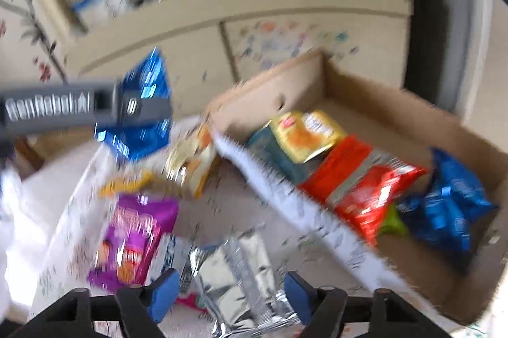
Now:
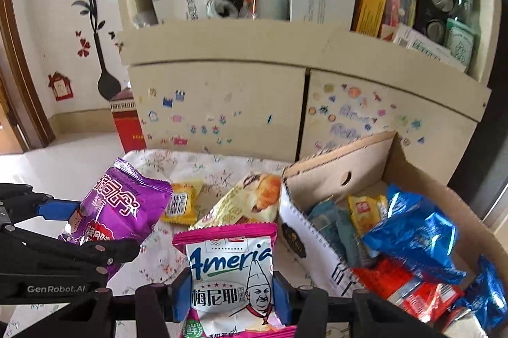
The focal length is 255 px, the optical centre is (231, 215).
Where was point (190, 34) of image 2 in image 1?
[115, 30]
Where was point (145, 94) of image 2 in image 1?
hidden
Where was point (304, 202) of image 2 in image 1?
[238, 133]
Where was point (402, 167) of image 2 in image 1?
[342, 81]
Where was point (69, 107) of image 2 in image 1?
hidden
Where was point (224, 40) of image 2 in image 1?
[143, 25]
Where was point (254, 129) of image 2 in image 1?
[195, 89]
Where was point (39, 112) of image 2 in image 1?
[22, 143]
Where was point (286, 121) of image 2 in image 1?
[219, 72]
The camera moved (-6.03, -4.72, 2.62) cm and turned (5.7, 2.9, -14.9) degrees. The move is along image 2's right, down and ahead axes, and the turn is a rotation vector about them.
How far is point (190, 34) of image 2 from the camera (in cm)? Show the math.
Same point in image 1: (115, 30)
Lens distortion: too large to triangulate
Depth ≈ 26.8 cm
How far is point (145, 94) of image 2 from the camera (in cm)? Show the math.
Same point in image 1: hidden, so can't triangulate
Depth ≈ 35.4 cm
